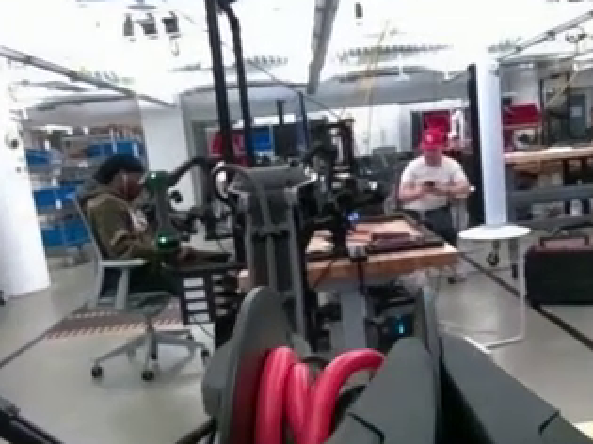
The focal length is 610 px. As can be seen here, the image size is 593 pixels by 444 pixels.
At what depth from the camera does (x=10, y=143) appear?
5.773 metres

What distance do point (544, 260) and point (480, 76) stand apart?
4.279 feet

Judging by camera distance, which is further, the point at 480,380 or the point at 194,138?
the point at 194,138

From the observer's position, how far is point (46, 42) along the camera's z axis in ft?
18.304

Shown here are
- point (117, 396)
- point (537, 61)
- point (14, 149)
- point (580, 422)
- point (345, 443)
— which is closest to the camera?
point (345, 443)

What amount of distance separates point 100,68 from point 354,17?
7.556 feet

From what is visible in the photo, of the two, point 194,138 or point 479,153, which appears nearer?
point 479,153

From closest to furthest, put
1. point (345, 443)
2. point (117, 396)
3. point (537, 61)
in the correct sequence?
point (345, 443) < point (117, 396) < point (537, 61)

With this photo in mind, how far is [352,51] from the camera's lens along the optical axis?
5585mm

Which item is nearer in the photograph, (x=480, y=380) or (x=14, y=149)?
(x=480, y=380)

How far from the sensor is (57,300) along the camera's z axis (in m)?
5.734

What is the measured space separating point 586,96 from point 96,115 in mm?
4430

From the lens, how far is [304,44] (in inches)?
217.14

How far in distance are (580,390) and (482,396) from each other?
2.962m

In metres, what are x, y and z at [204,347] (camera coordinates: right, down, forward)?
(-0.551, 0.774, 3.805)

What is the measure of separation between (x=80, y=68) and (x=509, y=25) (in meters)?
3.771

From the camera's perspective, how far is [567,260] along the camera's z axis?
12.429ft

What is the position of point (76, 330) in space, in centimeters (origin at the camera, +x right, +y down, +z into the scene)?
(-163.7, 82.5, 478.5)

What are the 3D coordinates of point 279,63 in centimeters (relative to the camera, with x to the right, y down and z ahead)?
(-12.3, -141.9, 560.4)

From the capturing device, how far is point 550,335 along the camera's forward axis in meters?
3.371

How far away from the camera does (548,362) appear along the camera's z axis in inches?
118.48

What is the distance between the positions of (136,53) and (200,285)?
3.742 metres

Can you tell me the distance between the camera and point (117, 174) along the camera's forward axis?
373.5 cm
